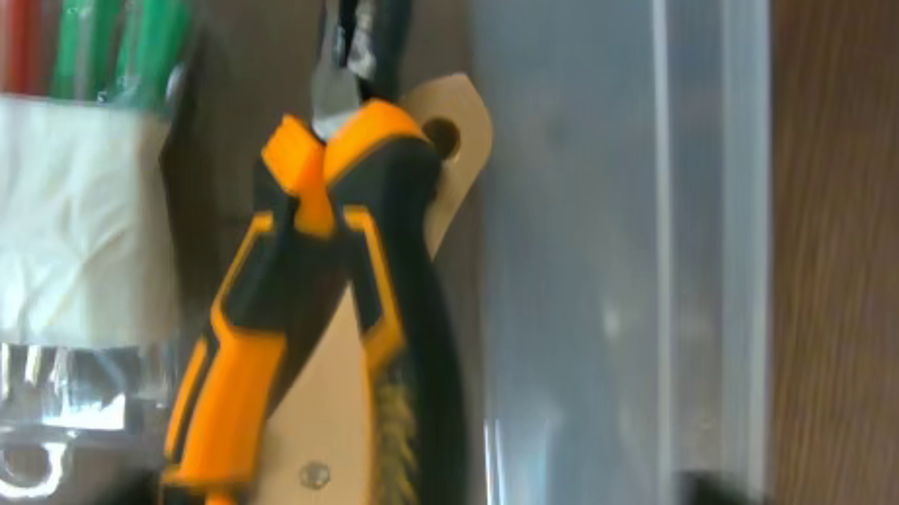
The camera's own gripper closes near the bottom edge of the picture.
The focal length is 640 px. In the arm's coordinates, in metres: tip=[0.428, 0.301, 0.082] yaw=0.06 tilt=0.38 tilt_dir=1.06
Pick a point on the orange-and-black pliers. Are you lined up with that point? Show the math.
Orange-and-black pliers: at (350, 166)
Where the gripper would land: (351, 355)
Offset right in the picture ≈ -0.004 m
Offset up in the picture ≈ 0.051 m
Picture right, in the arm's axes = (cos(yaw), sin(yaw)) = (cos(0.06), sin(0.06)) = (0.998, 0.060)
Picture up, in the arm's axes = (-sin(yaw), cos(yaw)) = (-0.060, 0.998)
Move = offset right × picture right + offset up × picture up = -0.004 × (0.998, 0.060) + 0.051 × (-0.060, 0.998) = (-0.007, 0.051) m
Goal = tip + move = (0.428, 0.301) + (-0.007, 0.051) = (0.421, 0.352) m
Distance to move = √((-0.007)² + 0.051²) = 0.051 m
Lined up (within 0.02 m)? 0.051 ≥ 0.02, so no
